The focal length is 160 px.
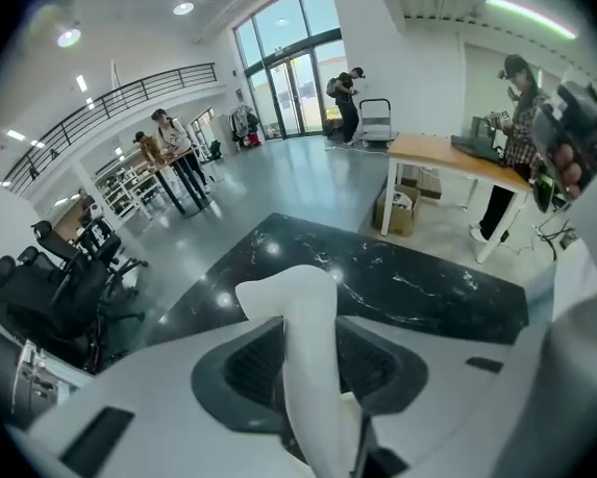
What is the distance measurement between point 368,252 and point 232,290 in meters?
0.223

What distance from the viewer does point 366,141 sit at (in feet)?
8.383

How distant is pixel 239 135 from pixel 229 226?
512.7 cm

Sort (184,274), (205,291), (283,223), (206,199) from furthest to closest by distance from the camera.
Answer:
1. (206,199)
2. (184,274)
3. (283,223)
4. (205,291)

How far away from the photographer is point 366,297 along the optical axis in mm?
183

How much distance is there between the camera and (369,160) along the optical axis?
204.4 centimetres

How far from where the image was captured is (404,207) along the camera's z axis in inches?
49.32

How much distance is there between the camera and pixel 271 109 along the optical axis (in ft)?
14.534

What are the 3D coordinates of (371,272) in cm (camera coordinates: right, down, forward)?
(10.3, 4.7, 20.6)

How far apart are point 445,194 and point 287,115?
5.024 metres

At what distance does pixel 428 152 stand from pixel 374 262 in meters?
1.140

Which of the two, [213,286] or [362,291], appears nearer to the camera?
[362,291]

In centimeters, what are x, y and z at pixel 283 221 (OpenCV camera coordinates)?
(-3.2, -3.9, 34.3)

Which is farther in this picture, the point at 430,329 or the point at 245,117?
the point at 245,117

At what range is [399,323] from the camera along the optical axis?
14.8 cm

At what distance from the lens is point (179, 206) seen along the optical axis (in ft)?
6.628

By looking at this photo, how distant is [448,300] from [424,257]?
73mm

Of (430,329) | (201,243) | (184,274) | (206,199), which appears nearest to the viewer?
(430,329)

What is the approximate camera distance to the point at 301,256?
256 mm

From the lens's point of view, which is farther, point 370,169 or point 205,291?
point 370,169

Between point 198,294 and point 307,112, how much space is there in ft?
17.746

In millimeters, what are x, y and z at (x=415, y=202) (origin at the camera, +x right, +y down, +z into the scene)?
(1135, -361, 1289)

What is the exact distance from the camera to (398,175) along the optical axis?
1.647 meters
